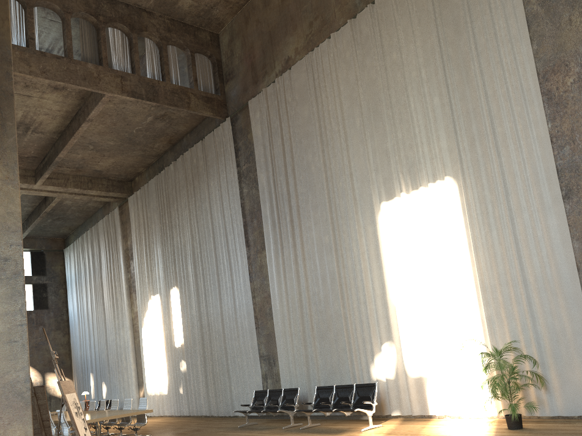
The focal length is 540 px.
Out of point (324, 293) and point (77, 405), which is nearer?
point (77, 405)

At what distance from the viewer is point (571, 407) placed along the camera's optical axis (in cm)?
794

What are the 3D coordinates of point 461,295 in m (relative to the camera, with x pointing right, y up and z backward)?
(3.11, -1.41, -9.65)

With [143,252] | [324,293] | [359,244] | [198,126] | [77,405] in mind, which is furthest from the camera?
[143,252]

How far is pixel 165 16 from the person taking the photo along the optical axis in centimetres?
1616

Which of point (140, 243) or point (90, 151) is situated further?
point (140, 243)

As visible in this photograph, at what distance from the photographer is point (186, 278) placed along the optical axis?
17.6 meters

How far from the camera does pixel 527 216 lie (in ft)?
29.0

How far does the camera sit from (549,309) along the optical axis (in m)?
8.39

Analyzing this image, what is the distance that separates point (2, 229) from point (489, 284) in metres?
7.46

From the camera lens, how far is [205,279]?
664 inches

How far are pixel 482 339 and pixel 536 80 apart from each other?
172 inches

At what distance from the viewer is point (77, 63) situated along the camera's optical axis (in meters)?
14.0

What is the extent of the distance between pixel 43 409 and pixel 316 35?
10.4 metres

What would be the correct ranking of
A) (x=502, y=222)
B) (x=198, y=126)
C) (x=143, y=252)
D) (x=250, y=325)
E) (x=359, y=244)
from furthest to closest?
(x=143, y=252), (x=198, y=126), (x=250, y=325), (x=359, y=244), (x=502, y=222)

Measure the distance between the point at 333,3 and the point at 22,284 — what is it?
1039 cm

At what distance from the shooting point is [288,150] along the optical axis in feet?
45.4

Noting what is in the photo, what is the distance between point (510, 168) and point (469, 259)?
67.0 inches

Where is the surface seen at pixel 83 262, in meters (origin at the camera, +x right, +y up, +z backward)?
(-9.94, -2.16, -25.72)

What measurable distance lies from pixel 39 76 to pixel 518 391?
12.4m

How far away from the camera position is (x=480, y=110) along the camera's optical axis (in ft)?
31.7

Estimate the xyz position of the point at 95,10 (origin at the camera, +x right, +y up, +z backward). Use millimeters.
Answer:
(-5076, 5355, -14793)

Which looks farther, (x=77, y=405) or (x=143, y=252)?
(x=143, y=252)
